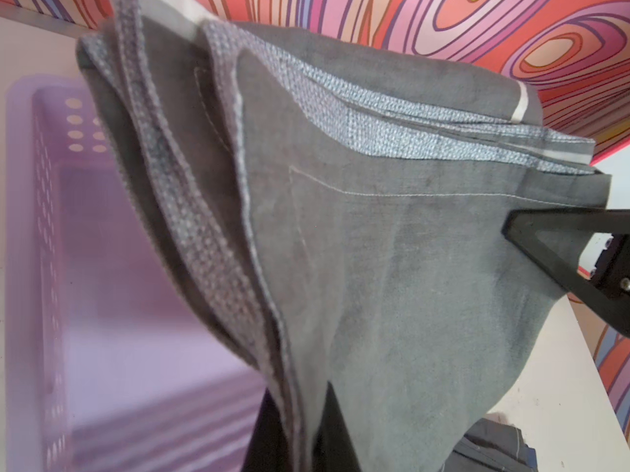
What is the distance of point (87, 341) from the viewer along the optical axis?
0.701 ft

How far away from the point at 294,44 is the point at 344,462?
13.4 cm

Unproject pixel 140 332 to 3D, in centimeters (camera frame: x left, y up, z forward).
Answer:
(12.5, -6.4, 23.3)

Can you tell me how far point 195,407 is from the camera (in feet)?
0.79

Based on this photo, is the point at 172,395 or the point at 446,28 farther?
the point at 446,28

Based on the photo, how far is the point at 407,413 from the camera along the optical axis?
0.17 m

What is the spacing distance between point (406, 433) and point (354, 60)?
167 mm

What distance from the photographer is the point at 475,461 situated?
0.36 m

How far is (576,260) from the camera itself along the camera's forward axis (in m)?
0.22

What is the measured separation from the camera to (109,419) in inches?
8.22

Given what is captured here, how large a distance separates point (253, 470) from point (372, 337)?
9.1cm

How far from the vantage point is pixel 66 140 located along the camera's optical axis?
0.727 feet

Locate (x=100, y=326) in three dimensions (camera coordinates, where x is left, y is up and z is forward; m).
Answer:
(0.146, -0.057, 0.220)

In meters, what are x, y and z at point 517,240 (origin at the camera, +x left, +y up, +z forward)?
(-0.130, -0.002, 0.218)

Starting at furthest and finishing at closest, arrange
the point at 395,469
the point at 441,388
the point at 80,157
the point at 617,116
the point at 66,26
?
1. the point at 617,116
2. the point at 66,26
3. the point at 80,157
4. the point at 441,388
5. the point at 395,469

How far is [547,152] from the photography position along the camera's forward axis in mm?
211

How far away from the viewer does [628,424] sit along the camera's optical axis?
61.7cm

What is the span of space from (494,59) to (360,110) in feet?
1.41

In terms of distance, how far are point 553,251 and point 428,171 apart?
0.334ft

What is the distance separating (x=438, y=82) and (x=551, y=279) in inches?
5.50

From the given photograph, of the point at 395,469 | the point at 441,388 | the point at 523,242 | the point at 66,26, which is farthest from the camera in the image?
the point at 66,26

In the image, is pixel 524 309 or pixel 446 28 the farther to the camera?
pixel 446 28

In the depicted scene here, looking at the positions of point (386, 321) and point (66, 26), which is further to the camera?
point (66, 26)
